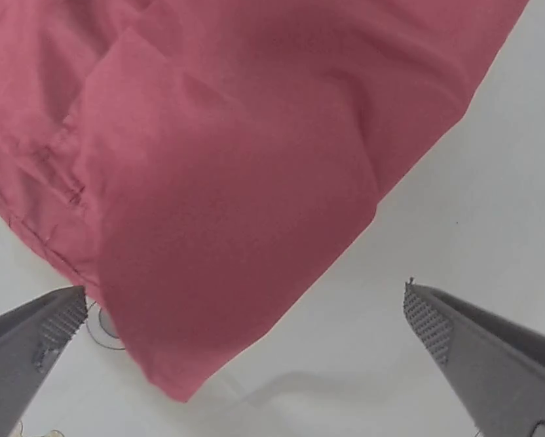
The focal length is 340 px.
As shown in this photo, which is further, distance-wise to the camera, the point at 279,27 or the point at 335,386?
the point at 335,386

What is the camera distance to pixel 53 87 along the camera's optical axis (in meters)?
0.124

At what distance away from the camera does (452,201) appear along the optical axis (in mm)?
126

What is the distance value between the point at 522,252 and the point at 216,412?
0.140m

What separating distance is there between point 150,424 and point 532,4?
0.844 feet

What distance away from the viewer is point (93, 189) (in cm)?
12.9

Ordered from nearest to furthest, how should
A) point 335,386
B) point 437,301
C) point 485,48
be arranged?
point 437,301
point 485,48
point 335,386

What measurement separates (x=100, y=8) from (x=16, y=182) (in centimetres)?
9.0

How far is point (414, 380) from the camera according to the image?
0.135 metres

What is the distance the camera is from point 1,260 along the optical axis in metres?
0.148

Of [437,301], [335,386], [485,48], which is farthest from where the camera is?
[335,386]

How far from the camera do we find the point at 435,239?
128 millimetres

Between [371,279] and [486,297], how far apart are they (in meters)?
0.049

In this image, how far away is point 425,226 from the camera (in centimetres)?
12.8

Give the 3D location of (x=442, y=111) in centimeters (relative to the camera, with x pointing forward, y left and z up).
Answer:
(11.6, -6.4, 3.7)

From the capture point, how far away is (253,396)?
0.138m

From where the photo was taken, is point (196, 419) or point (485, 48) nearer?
point (485, 48)

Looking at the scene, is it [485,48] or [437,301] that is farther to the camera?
[485,48]

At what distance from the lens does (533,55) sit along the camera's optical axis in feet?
0.380

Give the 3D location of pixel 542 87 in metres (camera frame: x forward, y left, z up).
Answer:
(0.117, -0.118, 0.047)

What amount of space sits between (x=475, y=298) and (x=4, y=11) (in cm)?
25.3

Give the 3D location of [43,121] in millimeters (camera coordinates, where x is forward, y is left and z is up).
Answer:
(127, 102, 38)

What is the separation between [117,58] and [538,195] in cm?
18.4
